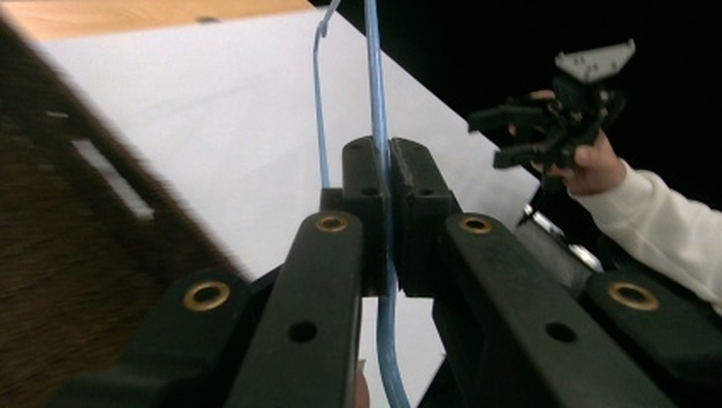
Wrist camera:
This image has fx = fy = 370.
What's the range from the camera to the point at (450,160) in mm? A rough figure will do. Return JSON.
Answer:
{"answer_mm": 550}
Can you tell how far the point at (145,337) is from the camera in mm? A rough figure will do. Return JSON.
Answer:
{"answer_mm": 54}
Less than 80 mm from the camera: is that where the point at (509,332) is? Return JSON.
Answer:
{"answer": true}
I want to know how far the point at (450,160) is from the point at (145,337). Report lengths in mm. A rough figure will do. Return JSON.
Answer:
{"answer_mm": 529}
